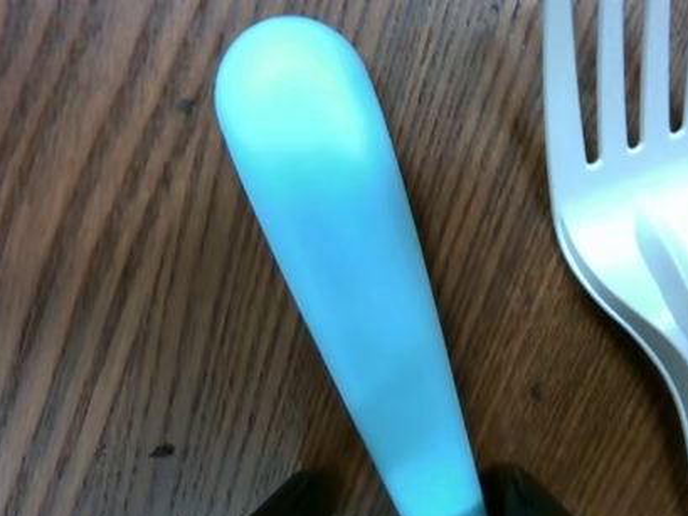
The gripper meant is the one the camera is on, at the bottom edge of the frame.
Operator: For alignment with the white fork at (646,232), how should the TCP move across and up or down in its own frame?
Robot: Right by 3.7 cm and up by 4.4 cm.
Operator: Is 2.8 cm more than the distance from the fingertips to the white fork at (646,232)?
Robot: No.
